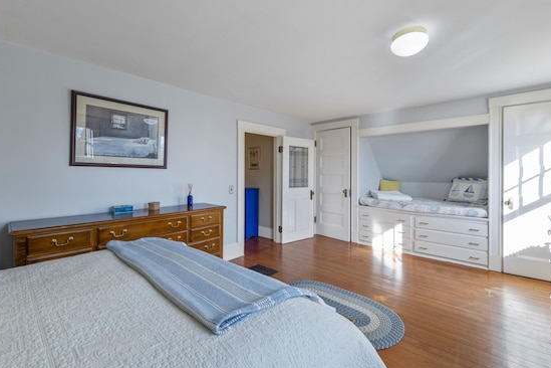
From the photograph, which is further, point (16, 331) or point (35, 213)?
point (35, 213)

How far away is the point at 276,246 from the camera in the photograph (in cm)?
431

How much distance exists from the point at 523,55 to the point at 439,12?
1.24m

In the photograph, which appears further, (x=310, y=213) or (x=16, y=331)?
(x=310, y=213)

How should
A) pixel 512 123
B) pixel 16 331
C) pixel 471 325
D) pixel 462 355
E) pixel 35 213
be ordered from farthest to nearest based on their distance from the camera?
pixel 512 123, pixel 35 213, pixel 471 325, pixel 462 355, pixel 16 331

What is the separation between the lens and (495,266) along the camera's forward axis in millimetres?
3083

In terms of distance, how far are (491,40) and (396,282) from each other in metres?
2.46

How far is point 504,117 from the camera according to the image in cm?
300

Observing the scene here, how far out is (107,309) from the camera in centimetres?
95

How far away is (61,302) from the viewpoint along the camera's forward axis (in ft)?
3.35

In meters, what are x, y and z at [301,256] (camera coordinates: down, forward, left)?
(1.08, 3.76, -0.41)

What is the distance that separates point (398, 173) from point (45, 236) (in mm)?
5133

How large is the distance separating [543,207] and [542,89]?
137cm

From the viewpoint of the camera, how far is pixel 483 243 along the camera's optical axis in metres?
3.18

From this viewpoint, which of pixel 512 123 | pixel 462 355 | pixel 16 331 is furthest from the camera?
pixel 512 123

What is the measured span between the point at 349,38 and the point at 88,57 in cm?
237

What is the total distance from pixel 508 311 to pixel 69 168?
425 cm

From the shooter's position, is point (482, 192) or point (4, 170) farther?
point (482, 192)

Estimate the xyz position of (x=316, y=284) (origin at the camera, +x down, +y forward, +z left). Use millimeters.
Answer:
(1104, 2793, -470)

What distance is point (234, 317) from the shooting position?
836mm

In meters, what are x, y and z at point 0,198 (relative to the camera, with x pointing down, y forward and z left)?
(0.12, 2.22, 2.21)

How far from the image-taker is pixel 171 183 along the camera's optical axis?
10.5ft

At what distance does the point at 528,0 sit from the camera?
4.73 feet
